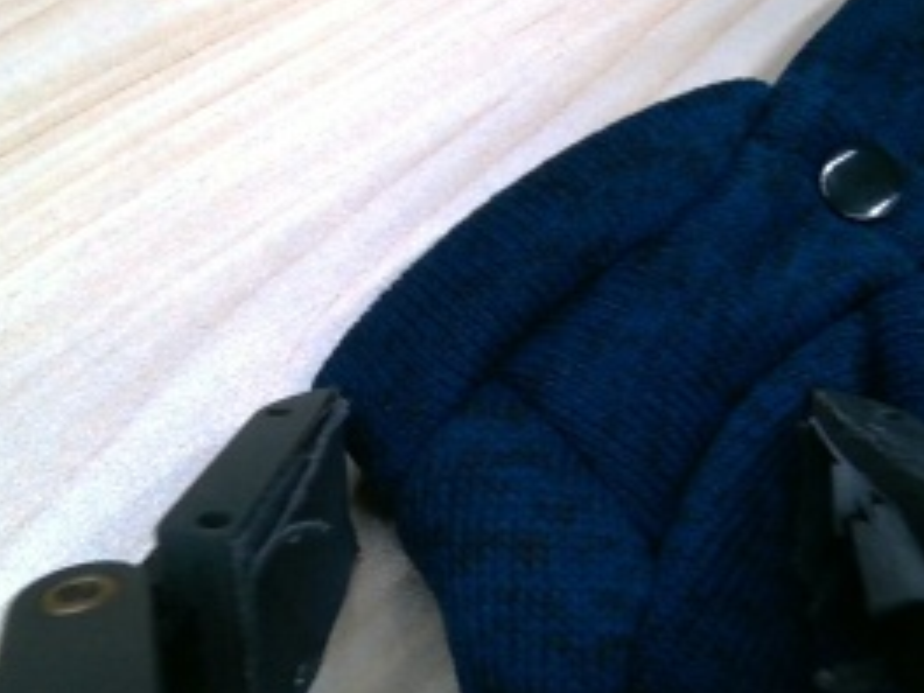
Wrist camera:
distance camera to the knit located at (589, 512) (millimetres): 83
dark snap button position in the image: (862, 180)
